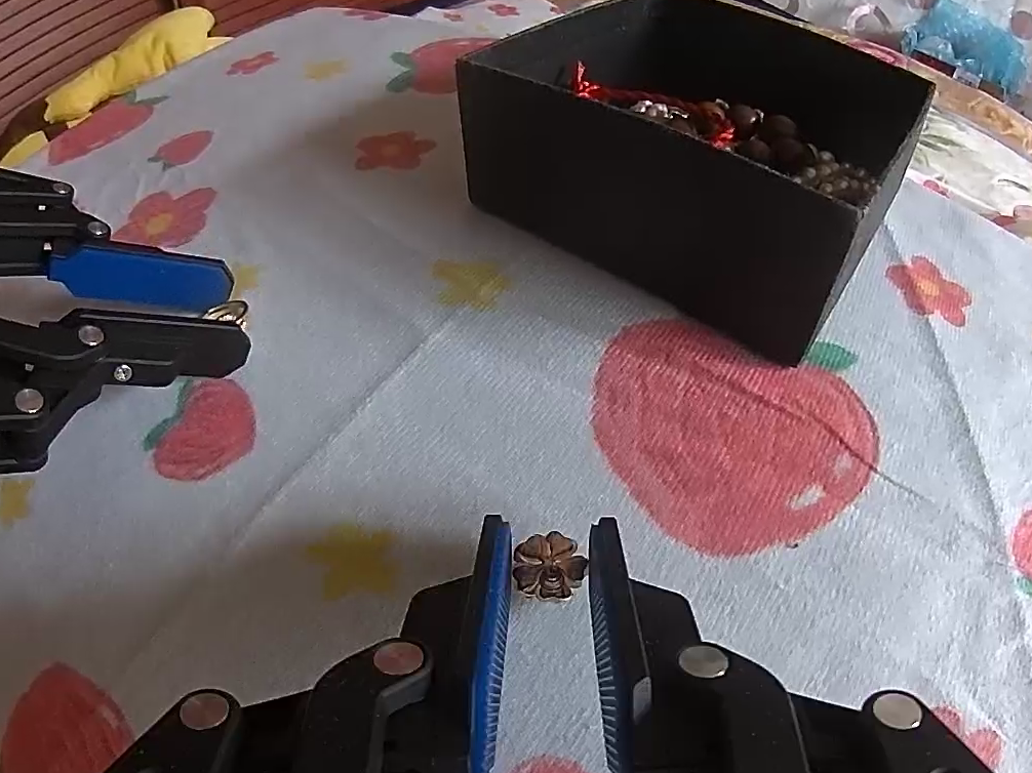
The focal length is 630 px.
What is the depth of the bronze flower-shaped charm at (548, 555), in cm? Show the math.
Physical span ≈ 1.4 cm
Edge pixels: (548, 532), (548, 600)
Span in the image = 600 - 532 = 68 px
Distance from the camera = focal length × physical span / span in the image = 630 × 1.4 / 68 = 13.0 cm
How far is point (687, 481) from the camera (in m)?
0.150
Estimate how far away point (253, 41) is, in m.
0.354
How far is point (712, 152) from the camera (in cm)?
14.2
